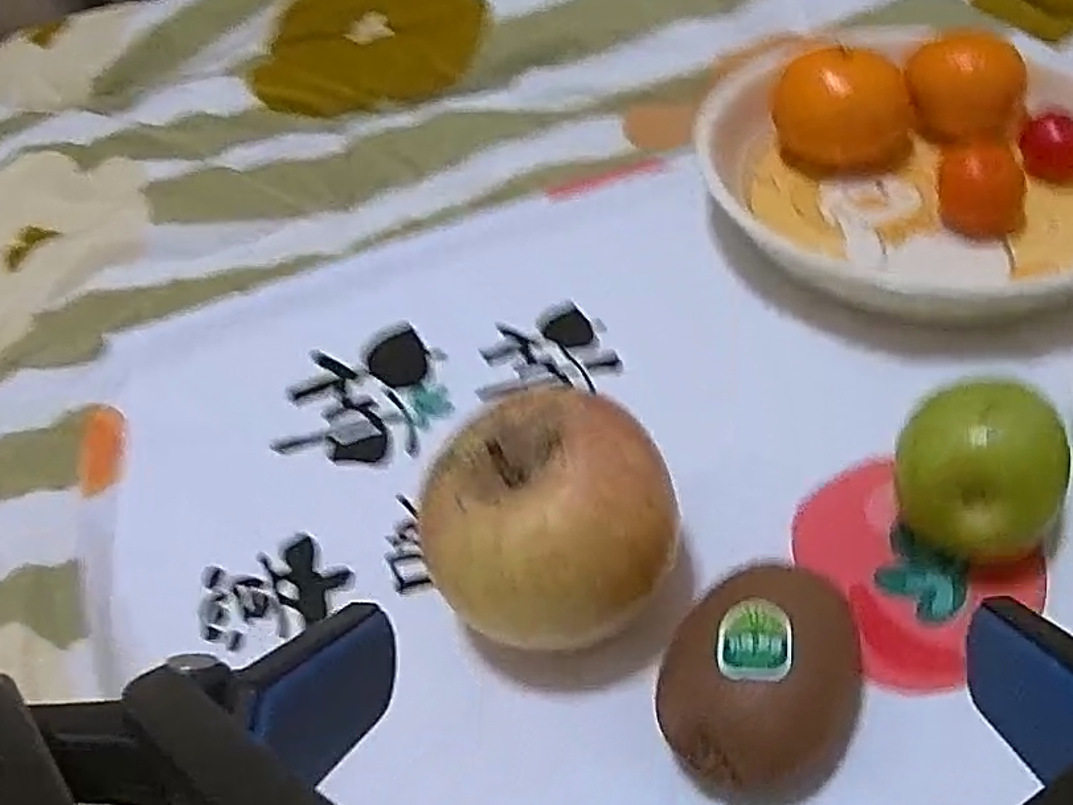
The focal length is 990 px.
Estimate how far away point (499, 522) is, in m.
0.241
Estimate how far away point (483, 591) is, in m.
0.241
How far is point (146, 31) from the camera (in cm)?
99.8
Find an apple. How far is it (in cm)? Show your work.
Location: (549, 538)
Opposite edges: (458, 616), (642, 426)
Size in pixels = sqrt((642 - 458)**2 + (616 - 426)**2) = 264 px
Actual size ~ 6.9 cm
Depth = focal length * actual size / size in pixels = 990 * 6.9 / 264 = 25.9 cm
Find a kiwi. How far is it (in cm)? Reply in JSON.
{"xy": [758, 683], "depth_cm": 22.7}
